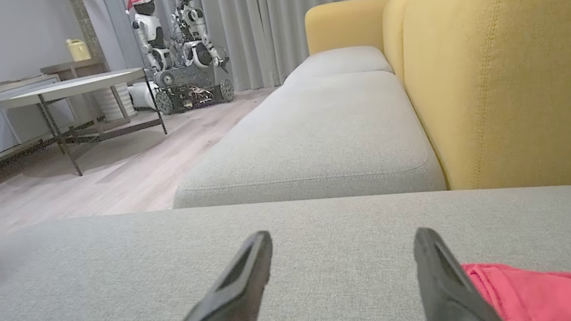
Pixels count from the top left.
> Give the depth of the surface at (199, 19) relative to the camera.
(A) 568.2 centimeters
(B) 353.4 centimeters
(B) 353.4 centimeters
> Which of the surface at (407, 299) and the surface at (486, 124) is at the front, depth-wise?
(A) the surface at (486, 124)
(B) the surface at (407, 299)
(B) the surface at (407, 299)
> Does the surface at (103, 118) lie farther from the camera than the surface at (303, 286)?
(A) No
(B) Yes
(B) Yes
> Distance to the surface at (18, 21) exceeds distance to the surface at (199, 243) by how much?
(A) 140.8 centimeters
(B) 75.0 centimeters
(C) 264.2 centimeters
(C) 264.2 centimeters
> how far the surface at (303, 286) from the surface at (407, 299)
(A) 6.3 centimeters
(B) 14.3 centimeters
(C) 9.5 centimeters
(C) 9.5 centimeters
